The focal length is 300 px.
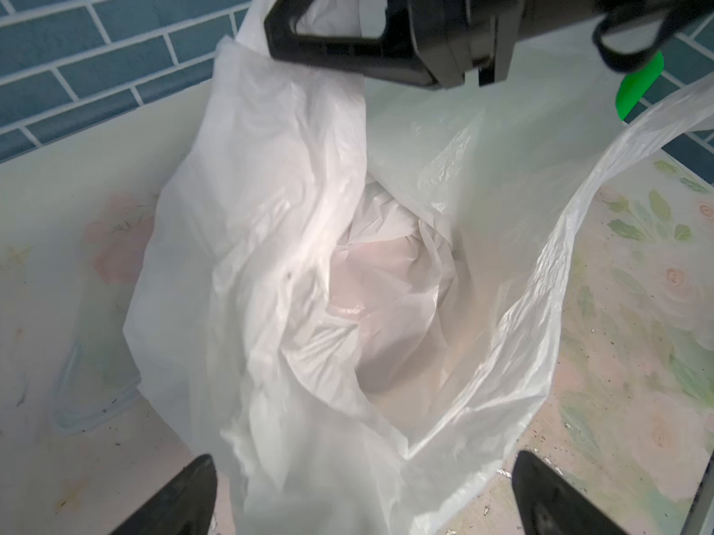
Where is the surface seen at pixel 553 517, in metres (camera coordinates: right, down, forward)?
(0.049, 0.057, 0.068)

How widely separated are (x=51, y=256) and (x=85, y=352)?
0.338 ft

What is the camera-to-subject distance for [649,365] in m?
0.330

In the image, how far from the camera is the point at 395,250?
0.346 metres

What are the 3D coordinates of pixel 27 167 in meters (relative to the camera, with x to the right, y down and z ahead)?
(-0.350, -0.099, 0.334)

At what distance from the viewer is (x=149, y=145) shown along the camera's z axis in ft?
1.206

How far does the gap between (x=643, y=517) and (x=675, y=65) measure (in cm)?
58.4

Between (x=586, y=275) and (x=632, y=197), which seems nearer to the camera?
(x=586, y=275)

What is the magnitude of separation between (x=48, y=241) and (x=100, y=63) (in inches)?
8.21

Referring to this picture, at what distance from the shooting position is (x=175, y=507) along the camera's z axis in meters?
0.068

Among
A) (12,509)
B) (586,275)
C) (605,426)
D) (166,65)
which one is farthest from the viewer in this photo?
(166,65)

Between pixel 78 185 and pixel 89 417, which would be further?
pixel 78 185

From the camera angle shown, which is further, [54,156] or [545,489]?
[54,156]

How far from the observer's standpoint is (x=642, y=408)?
1.007 ft

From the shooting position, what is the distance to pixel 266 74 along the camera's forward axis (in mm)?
123

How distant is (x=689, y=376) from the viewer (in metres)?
0.330

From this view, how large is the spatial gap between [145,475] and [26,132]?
0.386m

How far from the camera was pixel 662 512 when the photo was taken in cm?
26.4

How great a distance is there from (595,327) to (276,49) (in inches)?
16.10

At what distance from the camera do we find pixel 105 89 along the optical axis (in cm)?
38.9

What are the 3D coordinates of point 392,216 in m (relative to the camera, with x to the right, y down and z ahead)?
(0.040, -0.052, 0.341)

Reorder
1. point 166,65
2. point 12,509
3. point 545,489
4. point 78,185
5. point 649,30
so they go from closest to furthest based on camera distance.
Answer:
point 545,489 → point 649,30 → point 12,509 → point 78,185 → point 166,65

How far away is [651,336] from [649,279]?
3.09 inches
